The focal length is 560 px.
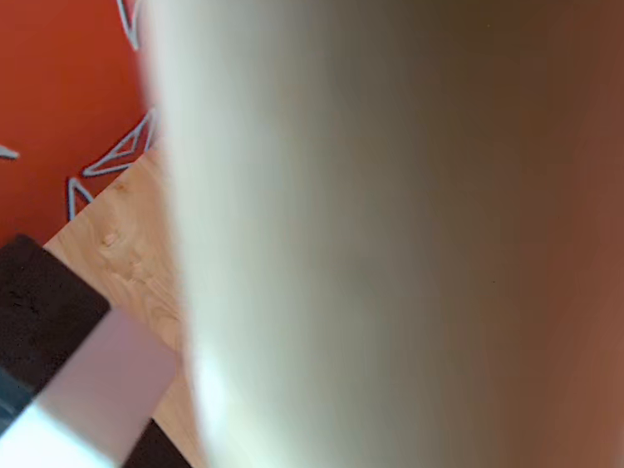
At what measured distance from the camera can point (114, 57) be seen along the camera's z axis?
64.5 centimetres

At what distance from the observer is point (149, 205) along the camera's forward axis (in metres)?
0.623

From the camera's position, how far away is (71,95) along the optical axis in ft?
2.098

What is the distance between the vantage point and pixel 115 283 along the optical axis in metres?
0.590

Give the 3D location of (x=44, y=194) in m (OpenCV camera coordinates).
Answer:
(-0.293, -0.047, 0.680)

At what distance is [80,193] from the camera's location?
2.315 ft

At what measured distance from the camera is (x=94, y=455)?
0.426 feet

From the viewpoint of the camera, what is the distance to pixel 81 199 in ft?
2.332

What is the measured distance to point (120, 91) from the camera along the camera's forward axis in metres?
0.668

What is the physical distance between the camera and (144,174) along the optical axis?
25.67 inches

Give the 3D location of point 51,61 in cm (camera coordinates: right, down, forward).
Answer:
(-26.2, -17.0, 60.9)
